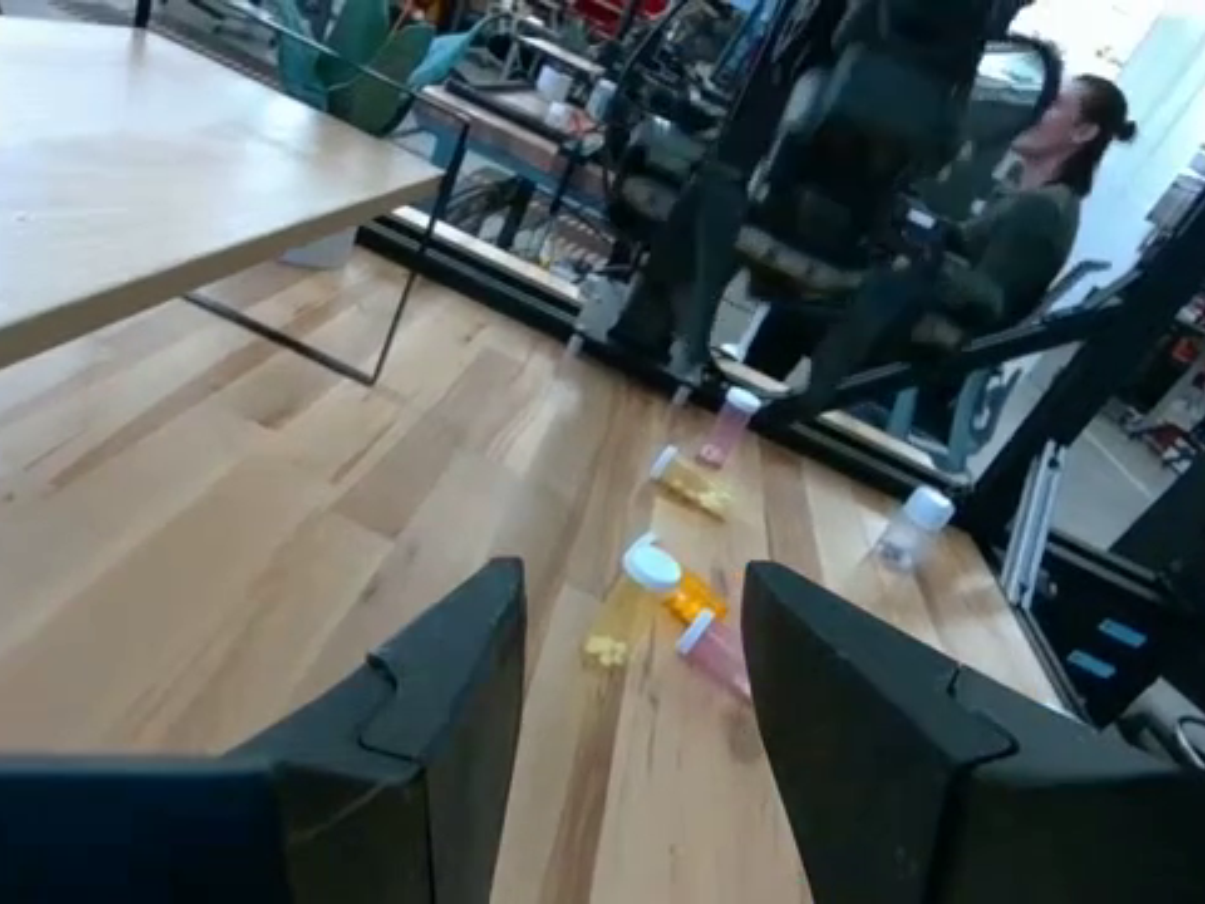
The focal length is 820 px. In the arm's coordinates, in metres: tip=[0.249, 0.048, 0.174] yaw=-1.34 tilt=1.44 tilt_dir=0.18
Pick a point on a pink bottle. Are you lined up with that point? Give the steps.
Pink bottle: at (711, 644)
Where the gripper would land, going straight down: below the image
Gap right in the image ≈ 0.143 m
Gap up in the image ≈ 0.250 m
Image right, in the arm's axes = (cos(yaw), sin(yaw)) = (cos(-1.34), sin(-1.34)) = (0.229, -0.973)
Image up, in the arm's axes = (-sin(yaw), cos(yaw)) = (0.973, 0.229)
Move = gap right × image right + gap up × image up = 0.143 × (0.229, -0.973) + 0.250 × (0.973, 0.229) = (0.276, -0.082) m
Target = tip + move = (0.249, 0.048) + (0.276, -0.082) = (0.525, -0.034) m
Distance to move = √(0.276² + (-0.082)²) = 0.288 m
Lined up (within 0.02 m)? 0.288 ≥ 0.02, so no
